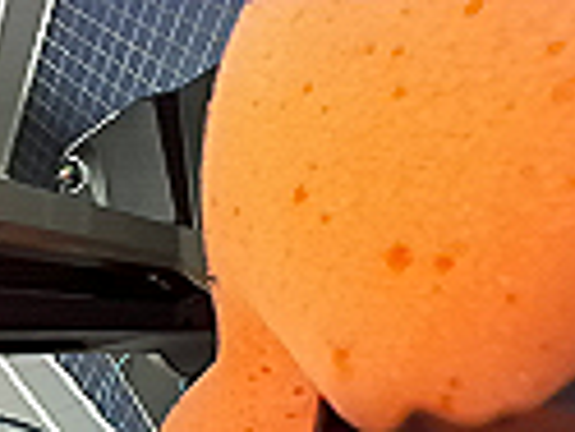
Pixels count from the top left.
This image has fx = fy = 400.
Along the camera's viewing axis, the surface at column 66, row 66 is 104.2 cm out.
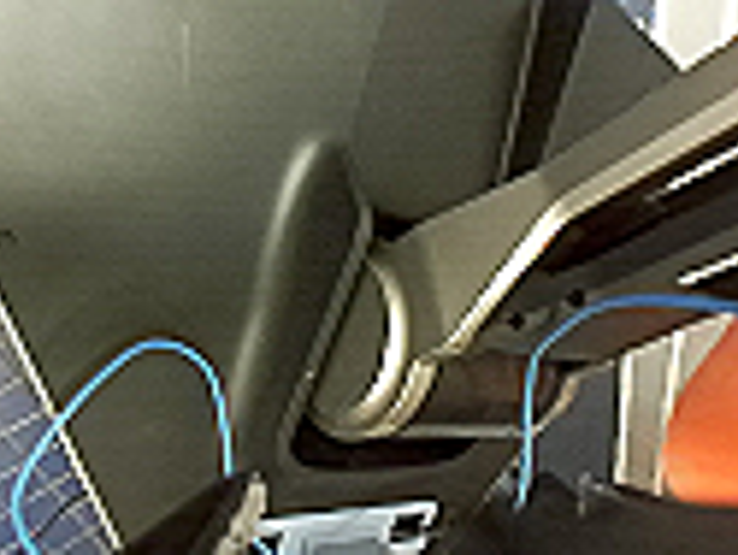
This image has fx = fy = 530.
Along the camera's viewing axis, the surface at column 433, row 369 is 29.9 cm out.
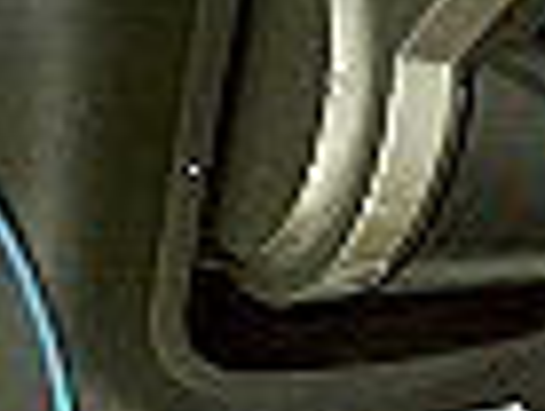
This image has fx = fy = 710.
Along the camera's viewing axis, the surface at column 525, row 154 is 17.1 cm out.
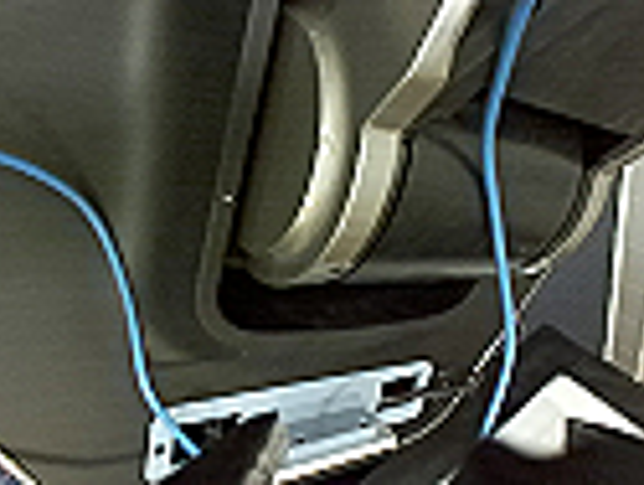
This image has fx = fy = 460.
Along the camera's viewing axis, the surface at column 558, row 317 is 130.0 cm out.
